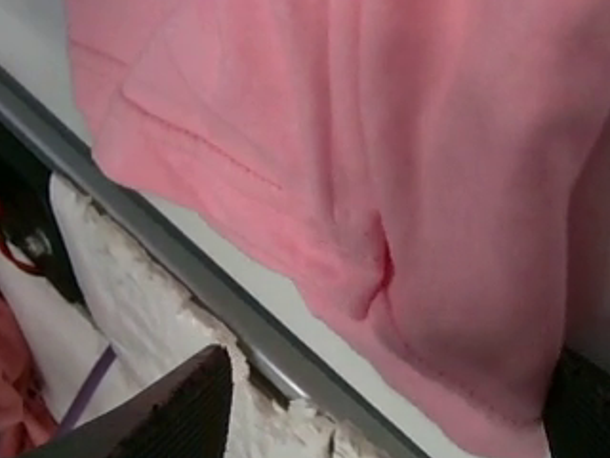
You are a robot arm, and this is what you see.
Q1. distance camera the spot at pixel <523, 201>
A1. 111 millimeters.

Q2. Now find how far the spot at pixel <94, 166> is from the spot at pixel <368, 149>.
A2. 185 millimeters.

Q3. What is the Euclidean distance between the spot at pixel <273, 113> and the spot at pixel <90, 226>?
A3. 161 millimeters.

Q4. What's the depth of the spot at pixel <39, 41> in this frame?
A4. 281 millimeters.

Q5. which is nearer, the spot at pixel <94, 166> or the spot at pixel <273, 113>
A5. The spot at pixel <273, 113>.

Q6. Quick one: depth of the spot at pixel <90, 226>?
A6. 295 millimeters.

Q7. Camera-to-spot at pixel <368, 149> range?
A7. 138 millimeters.

